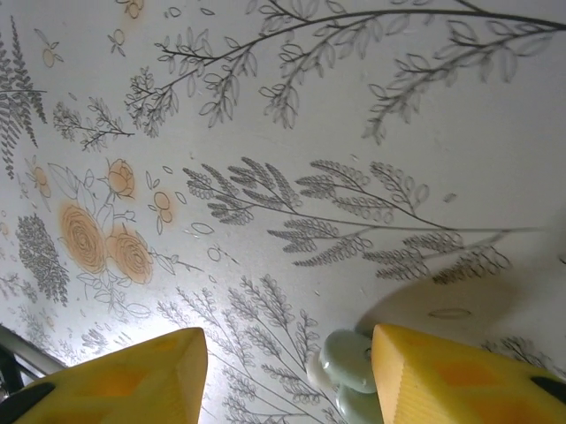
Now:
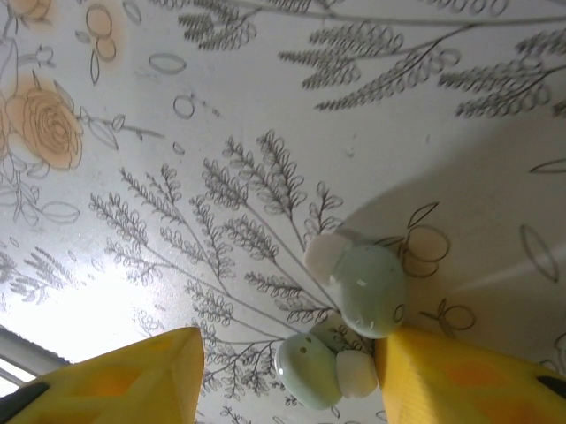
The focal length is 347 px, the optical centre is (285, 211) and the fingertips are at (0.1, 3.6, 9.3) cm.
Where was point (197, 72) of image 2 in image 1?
[220, 236]
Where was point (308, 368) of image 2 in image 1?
out of view
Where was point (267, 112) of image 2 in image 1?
[264, 264]
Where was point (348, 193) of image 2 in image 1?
[320, 318]
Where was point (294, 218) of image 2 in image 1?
[288, 330]
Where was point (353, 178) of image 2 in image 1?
[321, 309]
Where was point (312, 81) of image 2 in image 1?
[289, 248]
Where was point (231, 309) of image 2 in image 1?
[254, 389]
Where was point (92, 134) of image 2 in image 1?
[158, 264]
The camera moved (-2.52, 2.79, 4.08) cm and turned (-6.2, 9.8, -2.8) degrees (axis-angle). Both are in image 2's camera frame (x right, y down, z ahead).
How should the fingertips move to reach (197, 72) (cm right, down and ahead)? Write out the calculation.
Same point in image 1: (220, 236)
Lens distortion: small
Corrected for the turn = (220, 236) rotated by (6.2, -9.8, 2.8) degrees = (156, 194)
Shift in y = 194 - 72 = 122 px
Pixels from centre = 194 - 211 = -17 px
Depth = (focal length * move down - pixels from centre * move ahead) / shift = (347 * 2.79 - (-17) * 4.08) / 122 = (968.13 - (-69.36)) / 122 = 1037.49 / 122 = 8.5 cm
Right of the camera = (x - centre x) * depth / focal length = (197 - 285) * 8.5 / 347 = -2.2 cm
Down from the camera = (y - centre y) * depth / focal length = (72 - 211) * 8.5 / 347 = -3.4 cm
From the fingertips = (right, down, depth) - fingertips = (-2.2, -3.4, 8.5) - (0.1, 3.6, 9.3) = (-2.3, -7.0, -0.8) cm
Between the fingers? no
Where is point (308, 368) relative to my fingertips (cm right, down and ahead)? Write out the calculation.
Same point in image 1: out of view, so can't triangulate
Depth by eye: about 9.3 cm
Right of the camera = (x - centre x) * depth / focal length = (308 - 285) * 9.3 / 347 = 0.6 cm
Down from the camera = (y - centre y) * depth / focal length = (368 - 211) * 9.3 / 347 = 4.2 cm
From the fingertips = (right, down, depth) - fingertips = (0.6, 4.2, 9.3) - (0.1, 3.6, 9.3) = (0.5, 0.6, 0.0) cm
Between the fingers? yes
